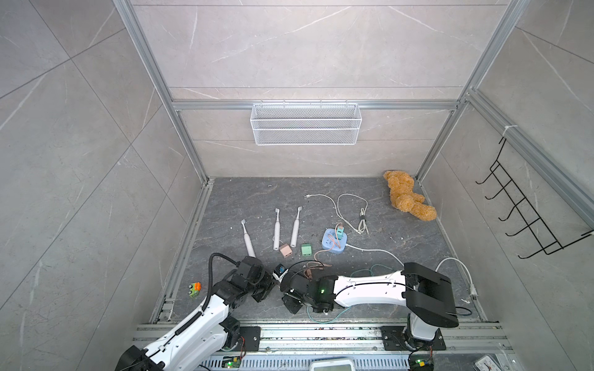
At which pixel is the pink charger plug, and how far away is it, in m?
(286, 251), 0.938 m
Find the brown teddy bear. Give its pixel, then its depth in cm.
(401, 185), 108.4 cm
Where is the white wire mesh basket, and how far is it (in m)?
(271, 120), 0.874 m
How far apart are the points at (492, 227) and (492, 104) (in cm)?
44.1
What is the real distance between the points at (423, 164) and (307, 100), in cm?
71.7
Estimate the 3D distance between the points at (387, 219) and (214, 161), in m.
0.922
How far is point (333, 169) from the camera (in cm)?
122.9
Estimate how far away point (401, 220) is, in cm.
106.7
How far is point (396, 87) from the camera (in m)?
0.893
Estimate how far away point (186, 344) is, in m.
0.467
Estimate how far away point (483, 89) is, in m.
0.860
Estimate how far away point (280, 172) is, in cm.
124.7
